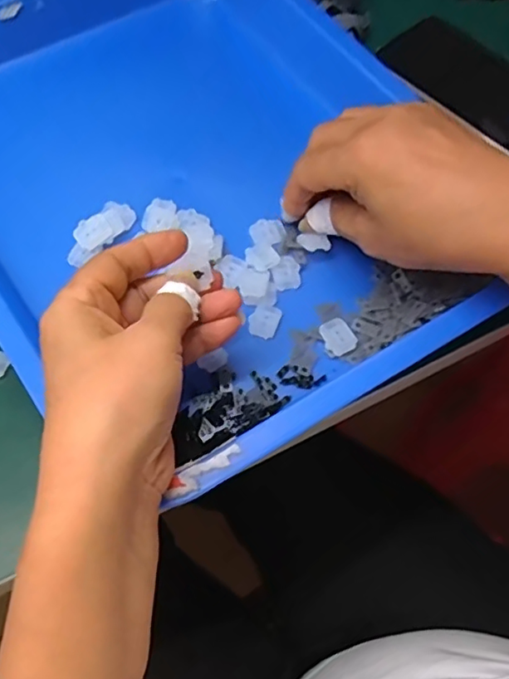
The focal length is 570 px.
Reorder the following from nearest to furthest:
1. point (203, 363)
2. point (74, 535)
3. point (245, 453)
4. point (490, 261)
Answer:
point (74, 535), point (245, 453), point (490, 261), point (203, 363)

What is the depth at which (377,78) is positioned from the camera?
0.414 meters

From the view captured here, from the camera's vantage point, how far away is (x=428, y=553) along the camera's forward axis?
538 millimetres

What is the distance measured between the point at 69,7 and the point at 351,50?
0.210m

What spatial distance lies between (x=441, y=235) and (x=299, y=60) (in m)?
0.228

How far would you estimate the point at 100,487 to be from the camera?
0.651ft

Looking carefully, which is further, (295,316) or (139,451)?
(295,316)

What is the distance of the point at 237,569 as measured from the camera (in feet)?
1.796

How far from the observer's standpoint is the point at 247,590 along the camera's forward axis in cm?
53.8

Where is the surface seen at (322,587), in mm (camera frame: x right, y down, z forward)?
(69, 251, 542)

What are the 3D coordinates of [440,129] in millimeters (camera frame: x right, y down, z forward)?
(87, -96, 303)

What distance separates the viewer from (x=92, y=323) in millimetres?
237

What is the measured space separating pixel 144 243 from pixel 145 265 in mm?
10

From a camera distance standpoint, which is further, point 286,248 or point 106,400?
point 286,248

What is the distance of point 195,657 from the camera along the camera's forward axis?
397 mm

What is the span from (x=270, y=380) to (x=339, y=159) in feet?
0.384

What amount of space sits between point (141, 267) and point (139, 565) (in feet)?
0.465

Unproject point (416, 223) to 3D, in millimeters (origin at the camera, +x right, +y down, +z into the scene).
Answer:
(77, -53, 298)

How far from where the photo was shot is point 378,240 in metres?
0.317

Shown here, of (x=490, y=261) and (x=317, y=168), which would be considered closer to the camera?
(x=490, y=261)

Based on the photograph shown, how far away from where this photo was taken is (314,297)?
13.97 inches

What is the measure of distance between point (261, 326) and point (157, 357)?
121 mm

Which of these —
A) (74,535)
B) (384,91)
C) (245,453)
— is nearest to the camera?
(74,535)
